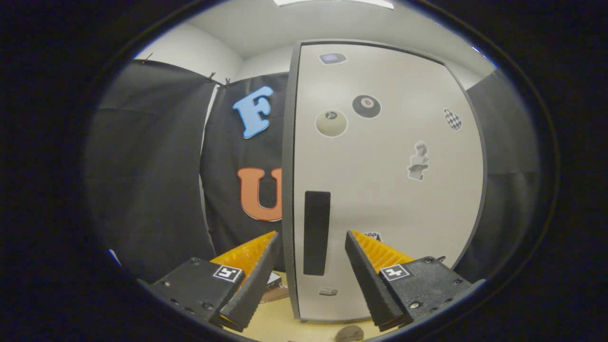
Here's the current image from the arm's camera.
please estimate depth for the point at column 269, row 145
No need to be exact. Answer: Approx. 0.88m
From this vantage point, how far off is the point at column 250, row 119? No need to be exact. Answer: Approx. 0.92m
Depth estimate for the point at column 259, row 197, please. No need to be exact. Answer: Approx. 0.86m
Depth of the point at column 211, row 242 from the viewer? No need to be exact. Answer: Approx. 0.83m
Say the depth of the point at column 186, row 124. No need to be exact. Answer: Approx. 0.70m
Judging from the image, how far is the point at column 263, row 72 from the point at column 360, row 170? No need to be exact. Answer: Approx. 1.66m
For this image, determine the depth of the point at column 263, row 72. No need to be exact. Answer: Approx. 1.22m
